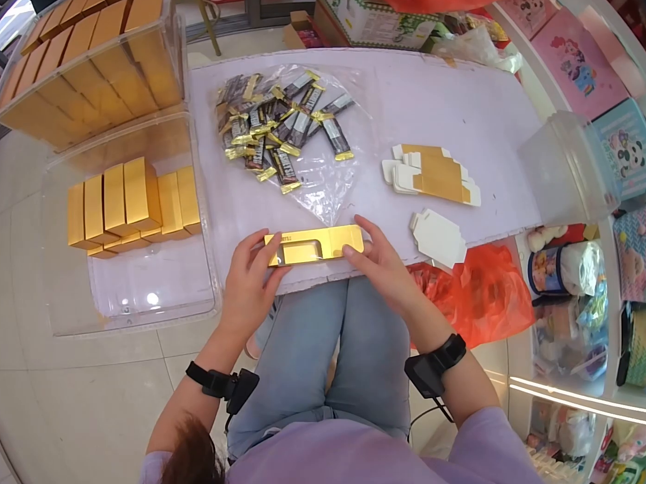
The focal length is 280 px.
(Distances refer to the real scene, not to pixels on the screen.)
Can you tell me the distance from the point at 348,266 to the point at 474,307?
74.0 centimetres

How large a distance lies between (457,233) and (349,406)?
0.382m

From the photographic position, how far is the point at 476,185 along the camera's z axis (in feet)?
1.655

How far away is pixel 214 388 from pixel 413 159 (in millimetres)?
486

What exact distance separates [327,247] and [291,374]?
0.232m

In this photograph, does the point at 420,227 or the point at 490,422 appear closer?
the point at 490,422

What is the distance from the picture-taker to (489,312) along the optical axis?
853 millimetres

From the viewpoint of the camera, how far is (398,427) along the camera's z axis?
0.462m

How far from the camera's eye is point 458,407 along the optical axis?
1.051 feet

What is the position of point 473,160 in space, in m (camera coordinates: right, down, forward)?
(0.332, -0.177, 0.539)

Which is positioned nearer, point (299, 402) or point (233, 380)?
point (233, 380)

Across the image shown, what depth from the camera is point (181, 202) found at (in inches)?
14.67

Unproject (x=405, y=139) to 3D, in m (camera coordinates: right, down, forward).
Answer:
(0.163, -0.199, 0.512)

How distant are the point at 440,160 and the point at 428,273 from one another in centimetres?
44.8

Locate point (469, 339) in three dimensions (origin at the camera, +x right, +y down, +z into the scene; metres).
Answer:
(0.528, 0.335, 0.864)

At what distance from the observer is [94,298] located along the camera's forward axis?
36.2 cm

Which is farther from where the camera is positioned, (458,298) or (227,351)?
(458,298)

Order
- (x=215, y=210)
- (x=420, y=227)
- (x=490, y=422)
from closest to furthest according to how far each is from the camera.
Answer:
(x=490, y=422), (x=215, y=210), (x=420, y=227)

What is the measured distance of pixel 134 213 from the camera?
313 millimetres

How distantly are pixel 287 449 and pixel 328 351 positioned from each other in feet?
0.712

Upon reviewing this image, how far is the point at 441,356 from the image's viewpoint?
0.339 meters

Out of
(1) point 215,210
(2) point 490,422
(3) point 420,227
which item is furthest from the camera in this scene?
(3) point 420,227

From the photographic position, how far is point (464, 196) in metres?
0.494
